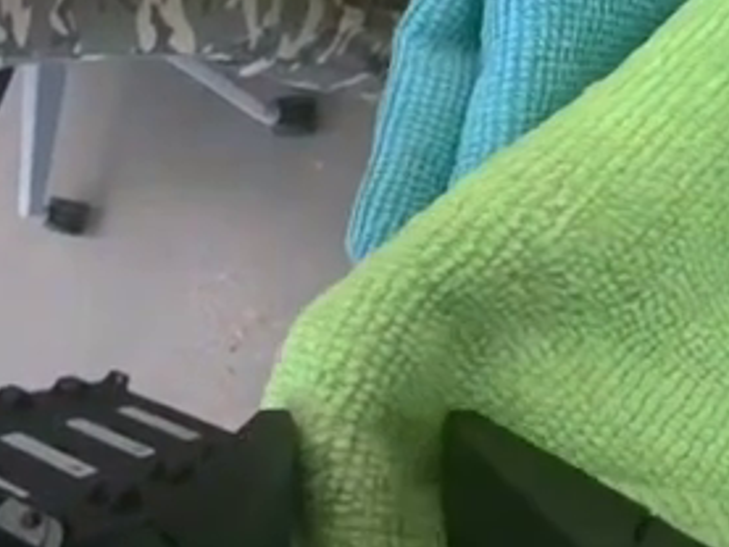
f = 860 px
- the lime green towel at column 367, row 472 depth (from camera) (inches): 4.0
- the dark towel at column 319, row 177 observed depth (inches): Dark towel not found
